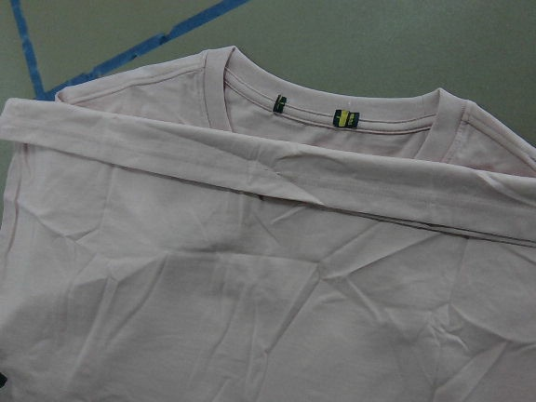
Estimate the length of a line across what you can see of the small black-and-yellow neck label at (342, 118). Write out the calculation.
Real size ≈ 1.6 cm
Endpoints: (334, 117), (357, 121)
Size in pixels = √((357 - 334)² + (121 - 117)²) = 23 px
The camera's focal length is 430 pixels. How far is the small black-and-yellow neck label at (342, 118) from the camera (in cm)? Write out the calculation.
Depth = focal length · real size / size in pixels = 430 · 1.6 / 23 = 29.9 cm
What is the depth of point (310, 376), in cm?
30.2
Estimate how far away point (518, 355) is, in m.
0.27
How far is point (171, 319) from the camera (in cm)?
33.1
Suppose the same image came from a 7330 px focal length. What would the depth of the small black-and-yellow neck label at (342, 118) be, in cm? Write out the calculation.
Depth = focal length · real size / size in pixels = 7330 · 1.6 / 23 = 509.9 cm
